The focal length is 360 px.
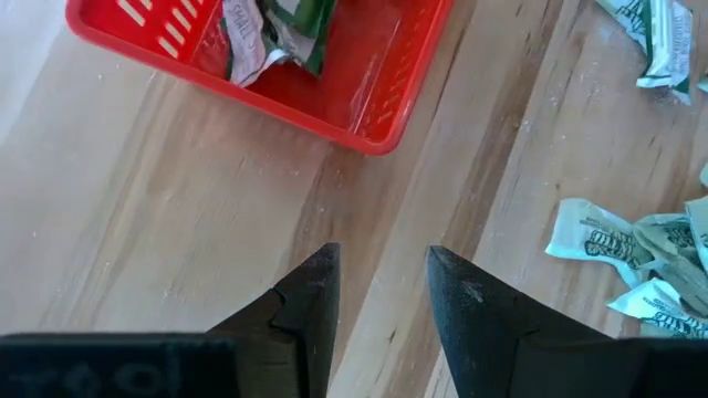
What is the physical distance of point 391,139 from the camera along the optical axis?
119 millimetres

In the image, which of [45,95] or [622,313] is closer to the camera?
[45,95]

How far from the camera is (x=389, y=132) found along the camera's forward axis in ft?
0.392

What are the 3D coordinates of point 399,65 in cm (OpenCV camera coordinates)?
(1.8, -5.7, 15.0)

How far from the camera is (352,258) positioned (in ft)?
0.568

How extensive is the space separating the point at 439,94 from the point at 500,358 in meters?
0.145

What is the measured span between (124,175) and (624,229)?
247 millimetres

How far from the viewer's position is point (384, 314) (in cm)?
17.3

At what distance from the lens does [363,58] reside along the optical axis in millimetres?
176

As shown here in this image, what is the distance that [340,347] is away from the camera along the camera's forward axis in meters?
0.170

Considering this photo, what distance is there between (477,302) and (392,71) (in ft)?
0.394

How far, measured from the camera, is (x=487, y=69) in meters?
0.186

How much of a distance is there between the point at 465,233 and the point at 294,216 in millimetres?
85

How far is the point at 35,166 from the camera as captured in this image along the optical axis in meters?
0.161

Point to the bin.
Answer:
(365, 116)

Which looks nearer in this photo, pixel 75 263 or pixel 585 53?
pixel 75 263

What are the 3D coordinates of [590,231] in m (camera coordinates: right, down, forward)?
(0.116, 0.015, 0.177)

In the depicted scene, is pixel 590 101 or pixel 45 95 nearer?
pixel 45 95
